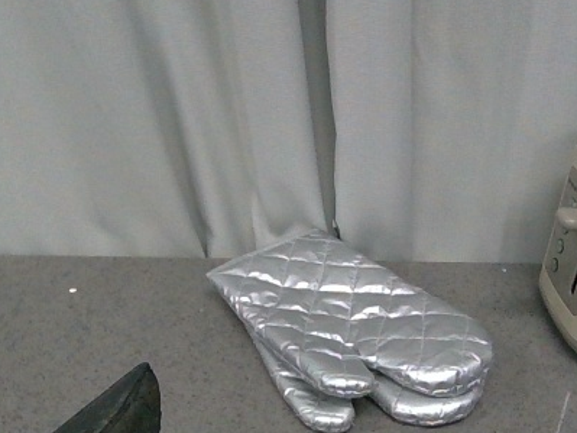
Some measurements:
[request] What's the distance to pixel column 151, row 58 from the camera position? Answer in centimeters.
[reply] 59.6 cm
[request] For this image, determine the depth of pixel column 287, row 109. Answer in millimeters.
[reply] 592 mm
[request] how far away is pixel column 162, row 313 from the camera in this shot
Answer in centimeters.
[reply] 59.6 cm
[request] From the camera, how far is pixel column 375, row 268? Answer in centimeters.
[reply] 59.0 cm
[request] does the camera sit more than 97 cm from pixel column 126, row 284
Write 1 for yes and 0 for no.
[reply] 0
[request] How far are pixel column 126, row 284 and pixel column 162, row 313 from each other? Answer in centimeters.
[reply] 7.3 cm
